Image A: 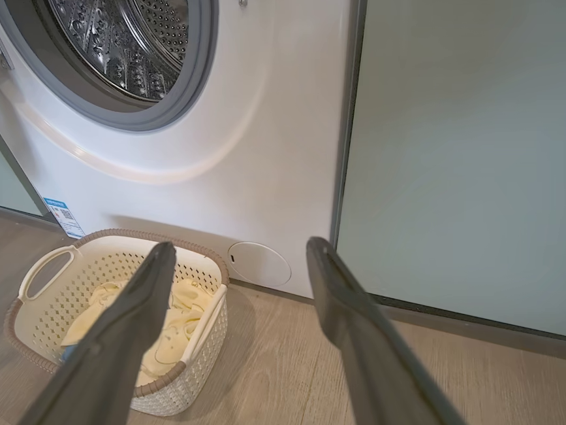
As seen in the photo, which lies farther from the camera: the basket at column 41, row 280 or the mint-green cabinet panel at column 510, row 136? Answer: The basket, it's more distant.
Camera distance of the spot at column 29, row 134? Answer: I'd estimate 48.8 centimeters.
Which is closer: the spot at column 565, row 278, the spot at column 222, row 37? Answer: The spot at column 222, row 37 is nearer.
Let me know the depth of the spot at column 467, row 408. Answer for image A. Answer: 46.5 centimeters or so.
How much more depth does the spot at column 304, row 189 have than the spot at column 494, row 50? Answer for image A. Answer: Approximately 13.9 centimeters.
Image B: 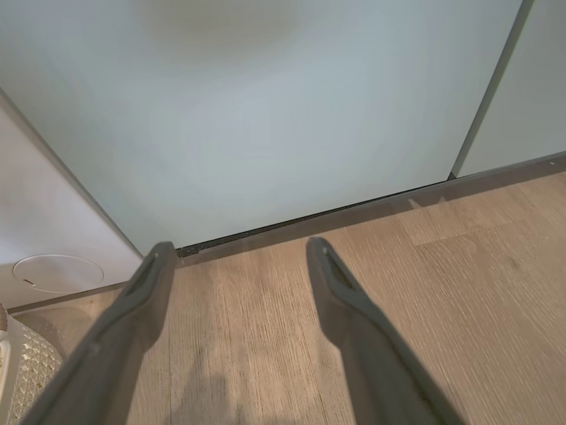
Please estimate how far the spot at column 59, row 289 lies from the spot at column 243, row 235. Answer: Roughly 27.8 centimeters in a straight line.
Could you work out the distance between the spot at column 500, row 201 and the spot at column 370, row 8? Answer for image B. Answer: It comes to 40.8 centimeters.
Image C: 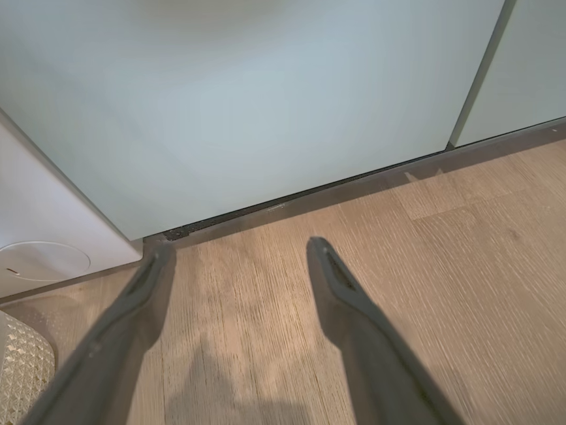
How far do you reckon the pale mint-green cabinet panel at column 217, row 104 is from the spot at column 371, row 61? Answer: About 13.5 centimeters.
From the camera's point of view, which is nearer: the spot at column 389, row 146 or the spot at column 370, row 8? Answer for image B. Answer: I'd say the spot at column 370, row 8.
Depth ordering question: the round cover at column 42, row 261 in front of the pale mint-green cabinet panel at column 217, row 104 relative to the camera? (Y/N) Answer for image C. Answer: N
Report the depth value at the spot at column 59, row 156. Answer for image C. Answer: Its depth is about 25.6 centimeters.
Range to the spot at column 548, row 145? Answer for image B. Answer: It's 43.4 centimeters away.
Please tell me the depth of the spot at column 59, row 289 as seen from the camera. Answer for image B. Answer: The depth is 42.4 centimeters.
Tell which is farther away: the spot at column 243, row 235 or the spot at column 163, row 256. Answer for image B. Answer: My answer is the spot at column 243, row 235.
